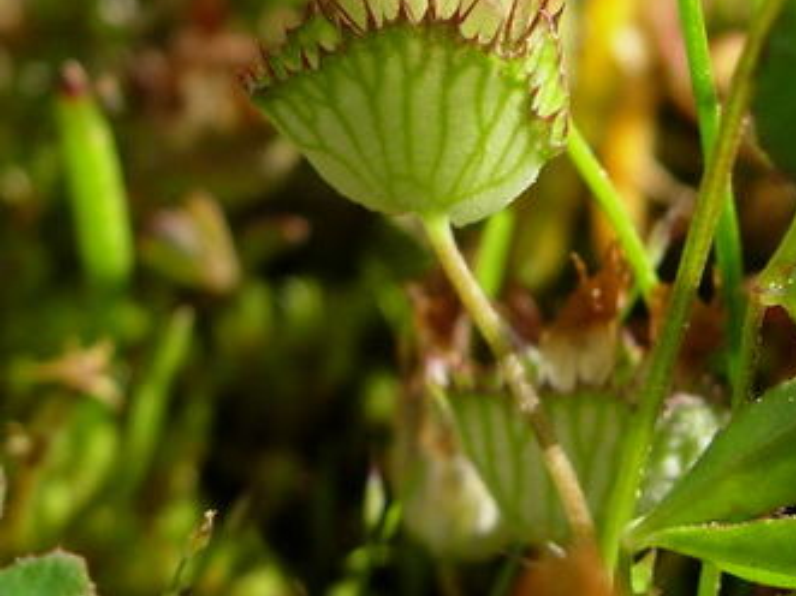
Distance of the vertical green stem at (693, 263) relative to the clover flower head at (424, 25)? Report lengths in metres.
Best guess: 0.011 metres.
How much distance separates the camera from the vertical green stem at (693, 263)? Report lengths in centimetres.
The depth is 7.1 centimetres.
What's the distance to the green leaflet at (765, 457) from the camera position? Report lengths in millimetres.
Maybe 71 millimetres.
